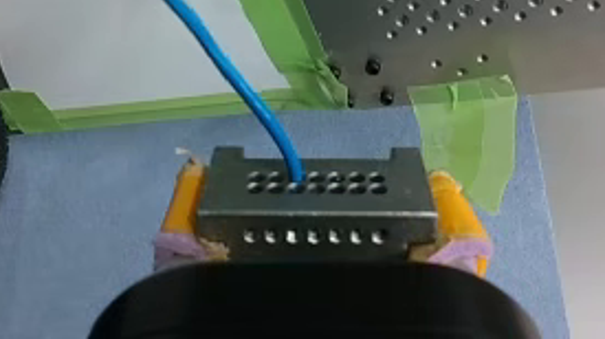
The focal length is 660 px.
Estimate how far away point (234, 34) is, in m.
0.47
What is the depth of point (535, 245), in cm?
62.7
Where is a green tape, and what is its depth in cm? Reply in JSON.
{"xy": [465, 111], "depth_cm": 46.5}
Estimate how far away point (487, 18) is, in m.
0.41
